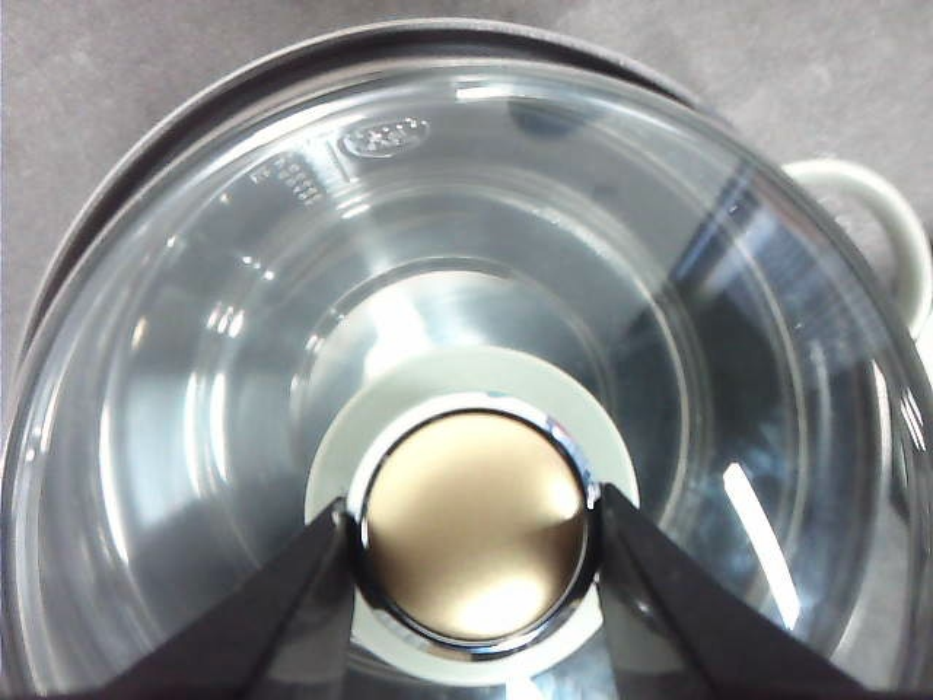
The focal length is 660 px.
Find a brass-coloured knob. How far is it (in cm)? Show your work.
Pixel: (474, 514)
Edge pixels: (475, 411), (475, 642)
Span in the image = 642 - 411 = 231 px
True span: about 4.0 cm
Depth = focal length * true span / span in the image = 660 * 4.0 / 231 = 11.4 cm
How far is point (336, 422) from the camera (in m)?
0.137
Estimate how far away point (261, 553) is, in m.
0.258
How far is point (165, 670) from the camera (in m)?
0.071
